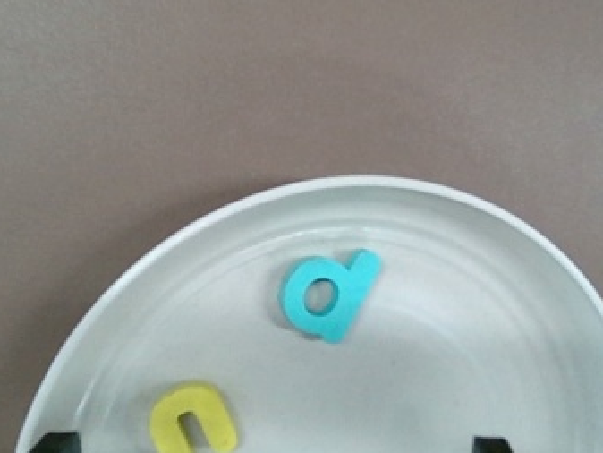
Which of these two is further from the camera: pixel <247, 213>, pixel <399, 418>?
It's pixel <399, 418>.
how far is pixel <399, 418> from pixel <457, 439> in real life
Approximately 22mm.
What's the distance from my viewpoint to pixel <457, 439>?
Close to 235mm.
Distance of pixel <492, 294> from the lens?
It's roughly 227mm from the lens.
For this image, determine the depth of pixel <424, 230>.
About 219mm from the camera.
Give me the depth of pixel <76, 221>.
Depth: 211mm.
